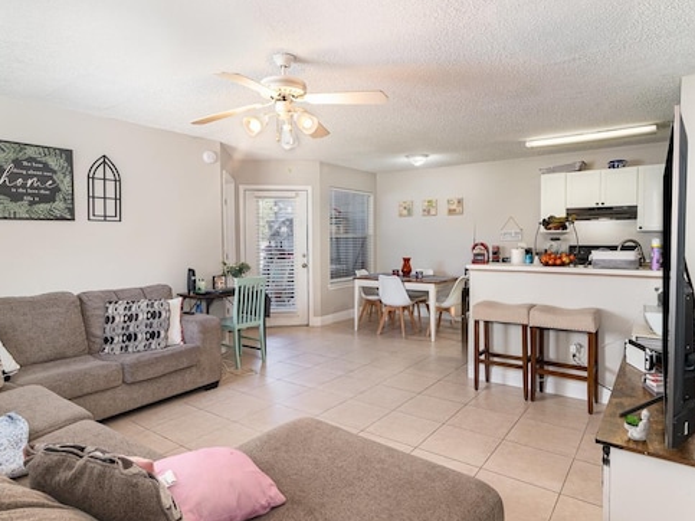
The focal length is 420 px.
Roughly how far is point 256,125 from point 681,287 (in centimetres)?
244

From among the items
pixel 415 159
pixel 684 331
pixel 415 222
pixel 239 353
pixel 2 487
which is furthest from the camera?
pixel 415 222

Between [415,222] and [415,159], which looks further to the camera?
[415,222]

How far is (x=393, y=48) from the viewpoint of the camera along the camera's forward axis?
99.8 inches

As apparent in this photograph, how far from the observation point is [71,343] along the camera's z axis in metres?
3.21

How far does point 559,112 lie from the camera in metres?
3.91

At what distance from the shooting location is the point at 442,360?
182 inches

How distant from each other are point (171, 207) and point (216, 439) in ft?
8.72

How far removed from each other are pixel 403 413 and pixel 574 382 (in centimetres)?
155

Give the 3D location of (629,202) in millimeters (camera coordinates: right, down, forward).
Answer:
(3309, -685, 4914)

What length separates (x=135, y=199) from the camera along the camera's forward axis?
4.21 m

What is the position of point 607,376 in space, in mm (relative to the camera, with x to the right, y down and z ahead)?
(2146, 954, 3470)

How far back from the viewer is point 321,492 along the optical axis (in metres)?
1.41

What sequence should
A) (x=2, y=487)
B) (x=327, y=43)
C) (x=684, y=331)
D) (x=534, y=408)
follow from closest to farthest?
(x=2, y=487) < (x=684, y=331) < (x=327, y=43) < (x=534, y=408)

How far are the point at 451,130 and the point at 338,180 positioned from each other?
2.56 metres

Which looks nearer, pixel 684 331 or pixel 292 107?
pixel 684 331

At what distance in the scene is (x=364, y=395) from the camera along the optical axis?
3.64 meters

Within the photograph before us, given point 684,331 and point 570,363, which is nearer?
point 684,331

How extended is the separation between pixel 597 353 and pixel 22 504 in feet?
12.6

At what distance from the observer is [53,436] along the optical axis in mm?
1891

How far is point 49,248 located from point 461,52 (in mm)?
3667

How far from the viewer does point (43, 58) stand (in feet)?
8.61

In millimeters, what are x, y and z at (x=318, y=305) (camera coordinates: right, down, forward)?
(-444, 698, 6449)
